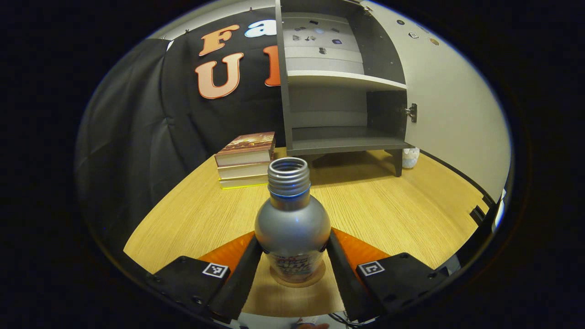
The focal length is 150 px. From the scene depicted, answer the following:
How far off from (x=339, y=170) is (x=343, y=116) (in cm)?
27.7

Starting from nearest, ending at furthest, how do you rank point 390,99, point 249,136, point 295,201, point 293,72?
point 295,201, point 293,72, point 390,99, point 249,136

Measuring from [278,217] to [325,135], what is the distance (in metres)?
0.384

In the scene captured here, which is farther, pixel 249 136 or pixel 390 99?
pixel 249 136

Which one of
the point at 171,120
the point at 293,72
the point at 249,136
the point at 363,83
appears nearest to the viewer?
the point at 293,72

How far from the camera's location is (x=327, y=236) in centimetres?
11.0

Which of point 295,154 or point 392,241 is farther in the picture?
point 295,154

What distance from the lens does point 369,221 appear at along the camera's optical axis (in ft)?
0.864

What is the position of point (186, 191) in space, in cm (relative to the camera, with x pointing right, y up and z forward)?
(-38.1, -9.9, 42.6)

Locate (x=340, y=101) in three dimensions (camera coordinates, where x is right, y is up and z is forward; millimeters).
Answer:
(208, 317, 535)

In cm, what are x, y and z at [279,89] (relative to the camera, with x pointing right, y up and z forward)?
(-6.4, 47.0, 67.2)

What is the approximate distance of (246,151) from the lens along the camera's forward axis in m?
0.406

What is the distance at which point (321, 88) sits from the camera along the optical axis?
0.509 meters

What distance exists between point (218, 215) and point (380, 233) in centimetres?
37.7

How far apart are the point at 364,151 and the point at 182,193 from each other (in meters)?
0.793

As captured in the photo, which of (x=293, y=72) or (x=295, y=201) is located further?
(x=293, y=72)

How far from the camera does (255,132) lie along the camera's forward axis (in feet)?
2.595

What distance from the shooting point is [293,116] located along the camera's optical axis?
560 millimetres

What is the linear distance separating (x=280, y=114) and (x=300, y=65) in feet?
1.063

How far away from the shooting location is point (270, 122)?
0.763m

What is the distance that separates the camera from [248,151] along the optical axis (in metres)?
0.407

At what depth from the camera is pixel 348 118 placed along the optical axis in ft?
1.863

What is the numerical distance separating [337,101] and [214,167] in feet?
2.128
